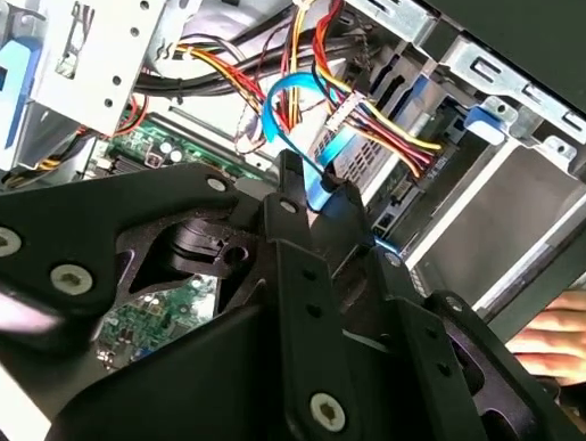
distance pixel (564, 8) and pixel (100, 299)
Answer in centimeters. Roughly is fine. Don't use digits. Seventeen centimetres.
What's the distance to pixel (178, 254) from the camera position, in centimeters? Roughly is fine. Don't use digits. Eleven centimetres.
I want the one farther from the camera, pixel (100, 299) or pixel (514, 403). Pixel (514, 403).
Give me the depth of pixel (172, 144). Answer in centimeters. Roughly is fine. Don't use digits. Thirty-four centimetres.
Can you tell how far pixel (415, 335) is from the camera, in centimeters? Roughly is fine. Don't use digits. Nine centimetres.
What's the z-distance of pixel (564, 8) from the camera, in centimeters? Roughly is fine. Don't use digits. Sixteen centimetres.
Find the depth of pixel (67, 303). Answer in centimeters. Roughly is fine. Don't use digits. Six centimetres.
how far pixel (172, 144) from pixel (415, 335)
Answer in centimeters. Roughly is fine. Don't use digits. Twenty-eight centimetres.
